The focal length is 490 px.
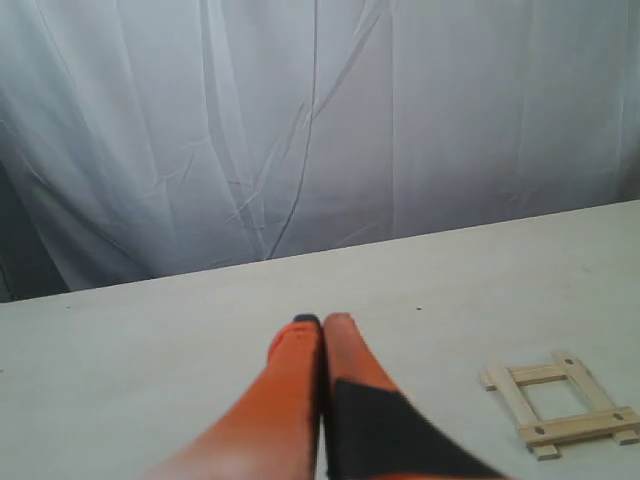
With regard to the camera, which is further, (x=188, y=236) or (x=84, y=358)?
(x=188, y=236)

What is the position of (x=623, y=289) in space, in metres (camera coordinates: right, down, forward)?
(0.402, 0.095, 0.655)

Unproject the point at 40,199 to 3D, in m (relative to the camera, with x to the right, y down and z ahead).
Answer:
(-0.498, -0.033, 0.891)

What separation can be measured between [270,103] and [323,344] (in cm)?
74.8

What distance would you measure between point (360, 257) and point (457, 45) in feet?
1.284

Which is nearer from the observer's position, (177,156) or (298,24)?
(298,24)

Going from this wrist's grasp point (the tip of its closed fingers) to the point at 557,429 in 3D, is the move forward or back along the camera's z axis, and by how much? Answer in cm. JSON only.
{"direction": "forward", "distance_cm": 32.1}

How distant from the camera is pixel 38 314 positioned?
66.6 cm

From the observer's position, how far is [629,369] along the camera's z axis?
1.691 feet

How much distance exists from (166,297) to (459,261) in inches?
16.98

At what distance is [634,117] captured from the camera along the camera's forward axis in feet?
3.174

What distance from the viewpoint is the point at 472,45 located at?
0.832 metres

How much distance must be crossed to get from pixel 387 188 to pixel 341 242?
13.8 centimetres

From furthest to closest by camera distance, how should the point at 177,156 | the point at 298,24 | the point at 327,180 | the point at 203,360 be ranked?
the point at 327,180
the point at 177,156
the point at 298,24
the point at 203,360

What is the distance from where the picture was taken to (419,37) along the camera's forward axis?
807mm

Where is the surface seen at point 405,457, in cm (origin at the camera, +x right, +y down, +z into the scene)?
(1.1, 3.1, 6.4)

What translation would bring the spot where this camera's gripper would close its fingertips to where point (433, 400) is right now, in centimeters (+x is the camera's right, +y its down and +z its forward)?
(11.1, 14.8, 36.8)

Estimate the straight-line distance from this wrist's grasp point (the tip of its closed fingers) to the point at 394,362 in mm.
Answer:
447

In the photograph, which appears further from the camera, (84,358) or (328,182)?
(328,182)

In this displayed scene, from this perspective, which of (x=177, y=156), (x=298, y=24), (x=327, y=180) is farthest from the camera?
(x=327, y=180)

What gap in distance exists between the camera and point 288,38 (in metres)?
0.768

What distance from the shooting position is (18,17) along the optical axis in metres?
0.710

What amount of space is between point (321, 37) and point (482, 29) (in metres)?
0.273

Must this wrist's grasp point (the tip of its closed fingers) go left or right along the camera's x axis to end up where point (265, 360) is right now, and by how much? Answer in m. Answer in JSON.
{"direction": "left", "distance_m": 0.061}

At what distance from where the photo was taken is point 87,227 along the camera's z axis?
0.922m

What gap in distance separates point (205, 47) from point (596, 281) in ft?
2.151

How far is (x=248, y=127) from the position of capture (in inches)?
32.44
